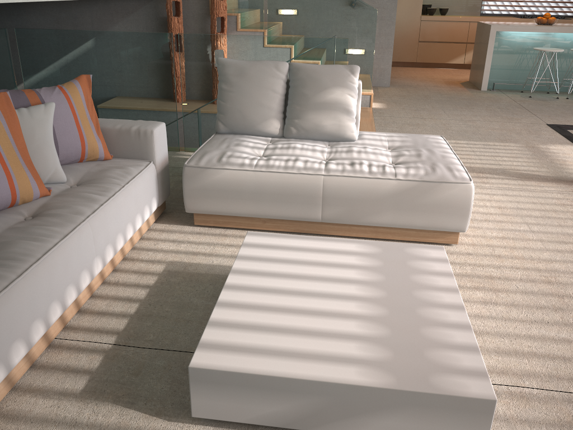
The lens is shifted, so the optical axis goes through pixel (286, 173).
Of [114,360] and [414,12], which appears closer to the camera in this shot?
[114,360]

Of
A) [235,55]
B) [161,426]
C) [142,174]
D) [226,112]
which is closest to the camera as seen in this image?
[161,426]

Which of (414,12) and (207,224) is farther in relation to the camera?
(414,12)

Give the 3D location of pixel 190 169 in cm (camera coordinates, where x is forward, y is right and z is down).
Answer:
(275, -53, -2)

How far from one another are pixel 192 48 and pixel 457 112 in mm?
3329

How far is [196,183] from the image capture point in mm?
2761

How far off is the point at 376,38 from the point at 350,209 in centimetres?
487

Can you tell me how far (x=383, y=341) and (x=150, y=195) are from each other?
1.61 metres

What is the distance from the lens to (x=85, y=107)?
106 inches

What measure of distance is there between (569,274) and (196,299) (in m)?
1.85

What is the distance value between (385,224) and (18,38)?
11.0 feet

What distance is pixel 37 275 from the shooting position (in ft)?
5.76

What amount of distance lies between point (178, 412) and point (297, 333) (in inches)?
18.7

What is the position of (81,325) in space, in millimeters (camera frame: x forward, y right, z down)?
(2052, -851, 631)

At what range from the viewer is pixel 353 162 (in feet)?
9.20

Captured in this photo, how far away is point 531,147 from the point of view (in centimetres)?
451

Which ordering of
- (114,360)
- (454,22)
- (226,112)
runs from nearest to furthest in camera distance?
(114,360) < (226,112) < (454,22)

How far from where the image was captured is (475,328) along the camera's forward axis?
2074 millimetres

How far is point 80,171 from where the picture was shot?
2.60 m

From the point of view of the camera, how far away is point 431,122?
5.29 meters

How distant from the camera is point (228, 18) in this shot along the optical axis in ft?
19.0

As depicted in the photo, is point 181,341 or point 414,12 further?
point 414,12

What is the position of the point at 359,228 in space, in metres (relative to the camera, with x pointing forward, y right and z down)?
(2.77, 0.41, 0.31)
